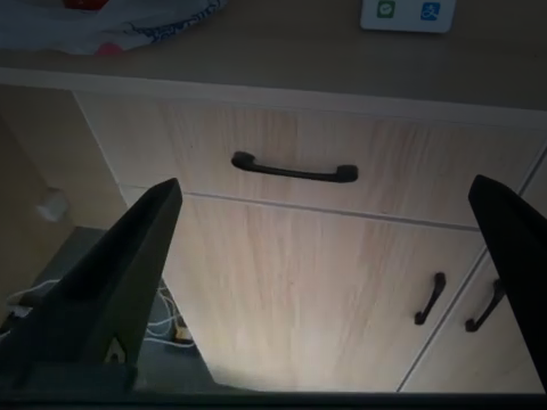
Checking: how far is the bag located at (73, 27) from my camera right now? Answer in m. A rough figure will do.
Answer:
0.36
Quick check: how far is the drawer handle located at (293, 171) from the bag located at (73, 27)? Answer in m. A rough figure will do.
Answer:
0.24
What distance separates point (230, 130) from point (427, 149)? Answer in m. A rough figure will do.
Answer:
0.19
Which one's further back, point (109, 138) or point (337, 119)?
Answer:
point (109, 138)
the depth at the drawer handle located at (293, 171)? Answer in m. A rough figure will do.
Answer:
0.38
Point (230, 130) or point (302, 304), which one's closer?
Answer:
point (230, 130)
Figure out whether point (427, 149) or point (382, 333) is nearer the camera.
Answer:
point (427, 149)
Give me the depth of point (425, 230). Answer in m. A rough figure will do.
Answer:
0.43
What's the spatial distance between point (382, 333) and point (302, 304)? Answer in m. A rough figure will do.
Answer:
0.16
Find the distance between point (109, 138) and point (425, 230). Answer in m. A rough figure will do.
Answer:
0.37
